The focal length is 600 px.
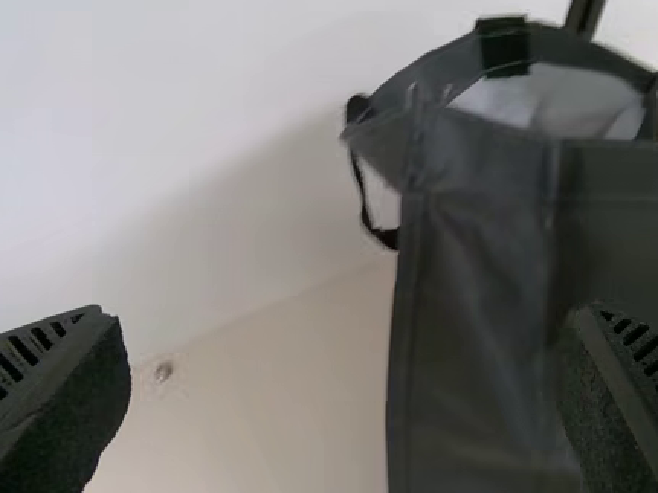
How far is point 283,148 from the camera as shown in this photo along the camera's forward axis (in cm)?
45.4

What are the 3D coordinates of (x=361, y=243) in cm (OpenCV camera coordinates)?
(3.2, -0.3, 58.1)

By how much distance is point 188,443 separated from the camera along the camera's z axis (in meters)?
0.502

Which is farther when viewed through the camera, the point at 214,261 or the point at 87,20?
the point at 214,261

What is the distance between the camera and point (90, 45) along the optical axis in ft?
1.119

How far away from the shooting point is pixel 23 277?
43.4 centimetres

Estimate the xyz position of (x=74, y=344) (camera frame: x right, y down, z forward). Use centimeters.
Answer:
(-4.3, 1.7, 10.4)

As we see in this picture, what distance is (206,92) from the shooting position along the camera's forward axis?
0.391 m

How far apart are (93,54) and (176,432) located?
310 mm

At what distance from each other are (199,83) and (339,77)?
100 millimetres

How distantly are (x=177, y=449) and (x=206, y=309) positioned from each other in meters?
0.123

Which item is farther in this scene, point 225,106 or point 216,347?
point 216,347

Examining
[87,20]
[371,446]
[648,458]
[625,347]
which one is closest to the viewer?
[648,458]

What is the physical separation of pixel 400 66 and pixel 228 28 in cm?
13.8

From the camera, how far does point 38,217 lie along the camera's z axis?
1.330 feet

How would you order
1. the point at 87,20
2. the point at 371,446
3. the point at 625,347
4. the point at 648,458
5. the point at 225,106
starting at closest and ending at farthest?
the point at 648,458 → the point at 625,347 → the point at 87,20 → the point at 225,106 → the point at 371,446

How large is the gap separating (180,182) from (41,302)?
0.458 feet

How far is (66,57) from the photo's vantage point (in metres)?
0.340

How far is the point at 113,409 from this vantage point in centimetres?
11.1

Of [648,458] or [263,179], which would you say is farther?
[263,179]

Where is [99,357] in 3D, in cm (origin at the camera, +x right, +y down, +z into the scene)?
(-3.9, 1.9, 10.5)

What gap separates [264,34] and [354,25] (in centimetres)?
6.4

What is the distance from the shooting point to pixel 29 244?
0.416 metres
